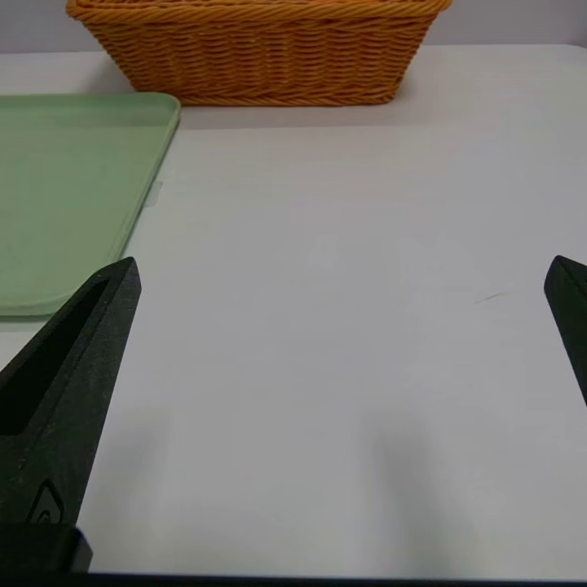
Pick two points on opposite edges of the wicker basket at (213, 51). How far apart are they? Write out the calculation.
True size ≈ 24.2 cm
Edges: (108, 52), (415, 52)
Size in pixels = 415 - 108 = 307 px
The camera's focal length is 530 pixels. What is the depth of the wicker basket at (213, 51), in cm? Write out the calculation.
Distance from the camera = focal length × true size / size in pixels = 530 × 24.2 / 307 = 41.8 cm
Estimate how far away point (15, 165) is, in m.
0.380
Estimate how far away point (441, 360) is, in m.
0.238
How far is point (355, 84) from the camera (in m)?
0.434
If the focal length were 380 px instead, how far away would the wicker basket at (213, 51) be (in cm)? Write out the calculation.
Distance from the camera = focal length × true size / size in pixels = 380 × 24.2 / 307 = 30.0 cm
